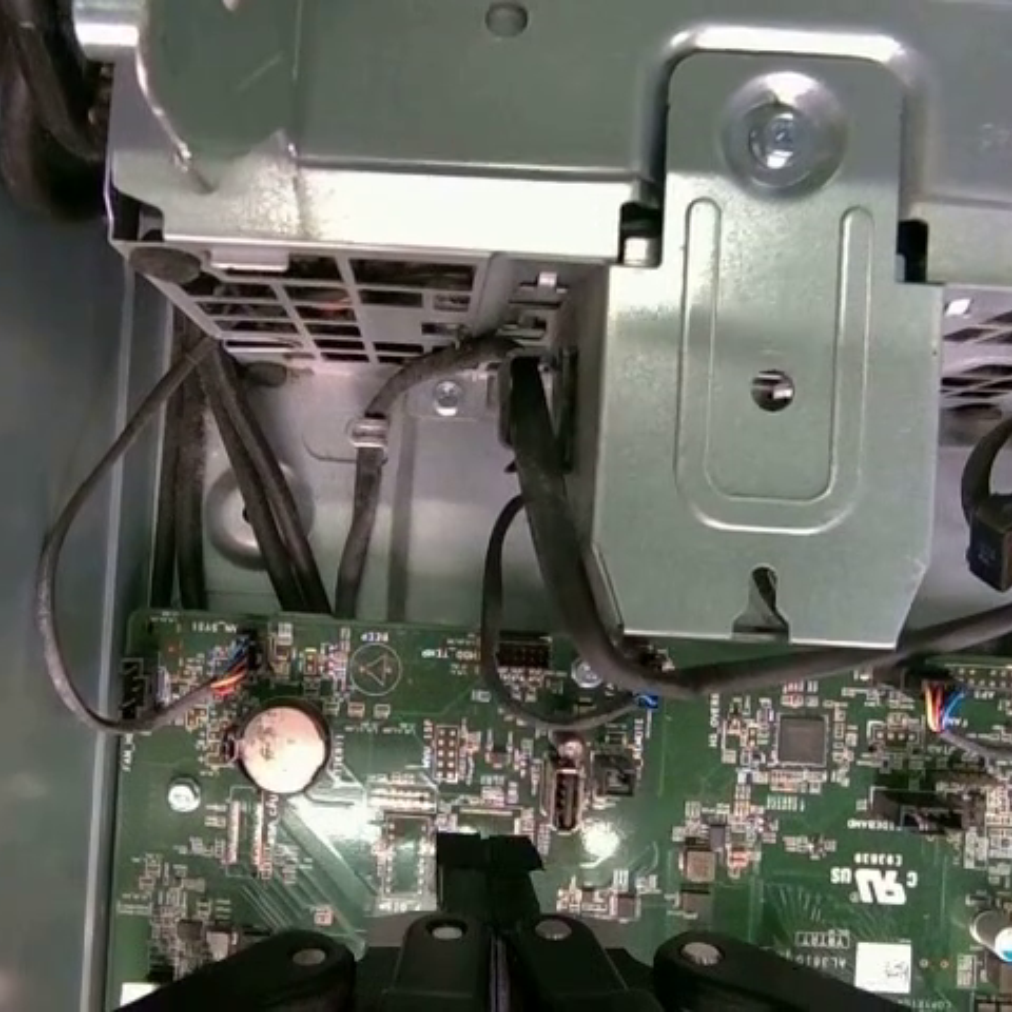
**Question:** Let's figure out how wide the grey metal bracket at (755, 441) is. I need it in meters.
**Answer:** 0.050 meters

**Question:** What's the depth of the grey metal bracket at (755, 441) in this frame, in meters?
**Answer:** 0.117 meters

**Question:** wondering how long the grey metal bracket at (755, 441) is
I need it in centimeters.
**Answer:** 7.9 centimeters

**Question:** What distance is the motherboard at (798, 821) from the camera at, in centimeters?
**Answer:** 19.7 centimeters

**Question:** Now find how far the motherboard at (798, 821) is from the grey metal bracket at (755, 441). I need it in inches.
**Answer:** 4.8 inches

